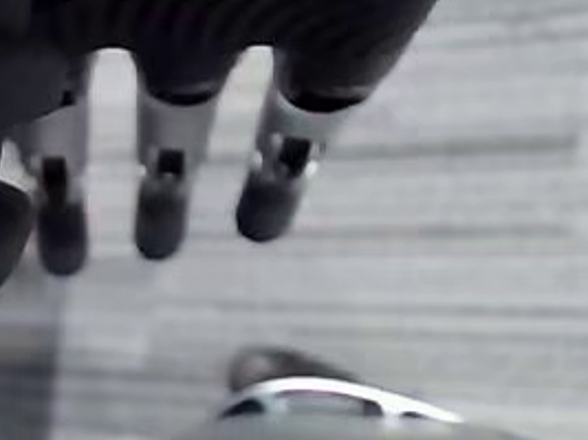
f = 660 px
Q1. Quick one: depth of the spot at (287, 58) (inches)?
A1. about 4.2 inches

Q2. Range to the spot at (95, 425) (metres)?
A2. about 0.572 metres

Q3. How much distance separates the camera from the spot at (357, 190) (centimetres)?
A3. about 61.3 centimetres

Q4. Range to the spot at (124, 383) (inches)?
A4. about 22.9 inches

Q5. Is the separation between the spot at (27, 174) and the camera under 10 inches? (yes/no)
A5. yes

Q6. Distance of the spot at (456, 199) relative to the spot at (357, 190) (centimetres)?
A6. about 7.7 centimetres

